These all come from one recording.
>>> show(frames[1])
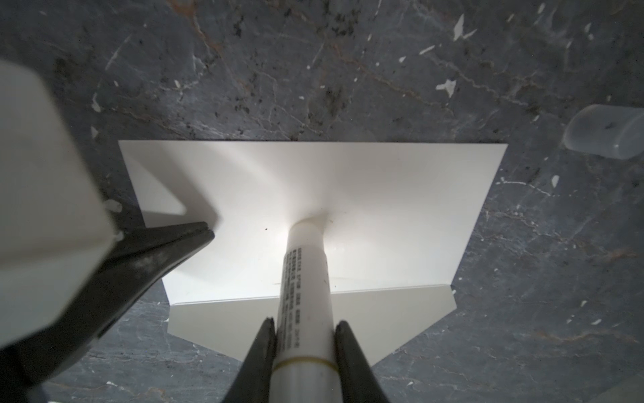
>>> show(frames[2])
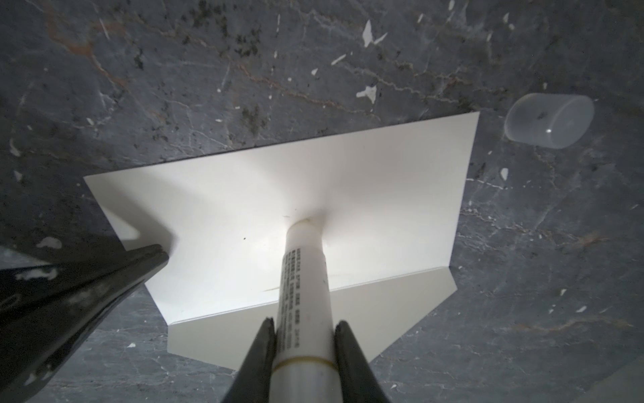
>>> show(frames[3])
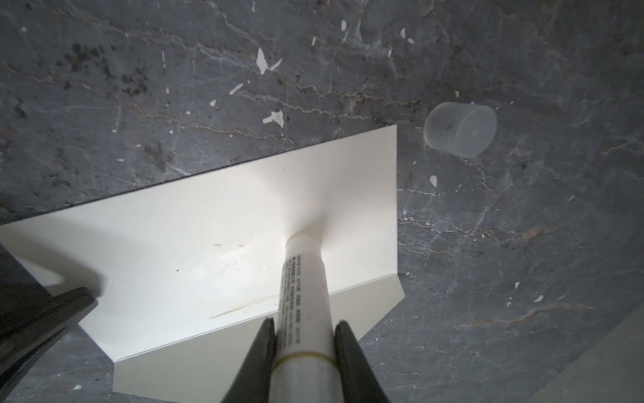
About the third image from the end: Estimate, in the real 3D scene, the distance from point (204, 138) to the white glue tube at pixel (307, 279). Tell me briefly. Somewhere around 8.6 centimetres.
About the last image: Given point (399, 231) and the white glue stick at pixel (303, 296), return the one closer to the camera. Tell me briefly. The white glue stick at pixel (303, 296) is closer to the camera.
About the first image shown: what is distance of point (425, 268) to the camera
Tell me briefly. About 17.6 centimetres.
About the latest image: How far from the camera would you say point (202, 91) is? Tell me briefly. It's roughly 10.8 centimetres from the lens.
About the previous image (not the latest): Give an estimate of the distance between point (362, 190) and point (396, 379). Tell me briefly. I'd say 21.7 centimetres.
